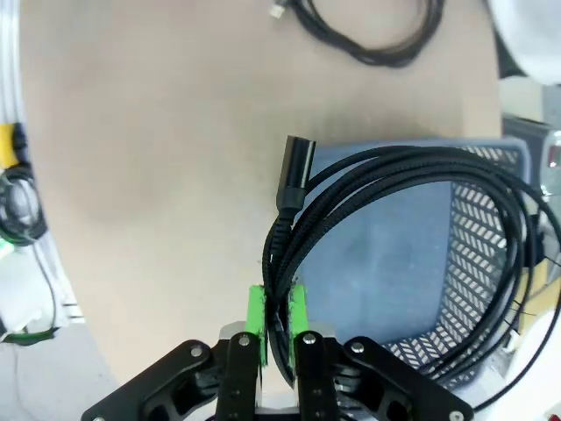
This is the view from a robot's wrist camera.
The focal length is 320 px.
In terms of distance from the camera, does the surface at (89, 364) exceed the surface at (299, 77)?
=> yep
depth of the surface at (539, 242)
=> 1274 millimetres
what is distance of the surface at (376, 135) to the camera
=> 327 millimetres
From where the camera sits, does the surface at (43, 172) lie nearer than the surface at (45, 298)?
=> yep
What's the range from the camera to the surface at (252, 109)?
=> 308 millimetres
